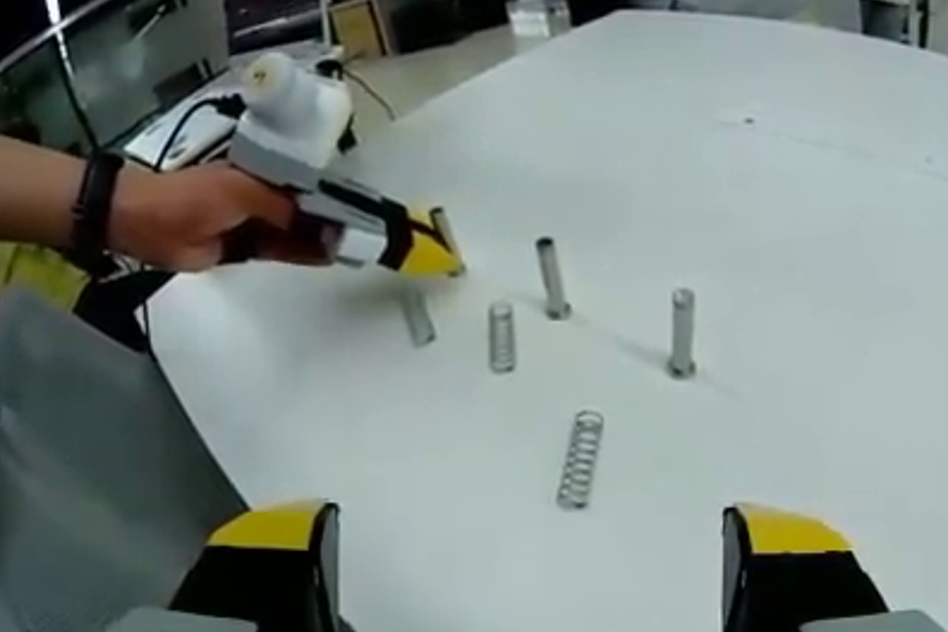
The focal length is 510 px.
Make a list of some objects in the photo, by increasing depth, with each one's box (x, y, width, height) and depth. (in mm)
black wristband: [69, 151, 55, 108]; 225 mm
metal spring: [555, 409, 48, 101]; 259 mm
metal bolt: [668, 287, 29, 91]; 276 mm
metal bolt: [536, 237, 36, 84]; 335 mm
metal spring: [488, 302, 29, 71]; 346 mm

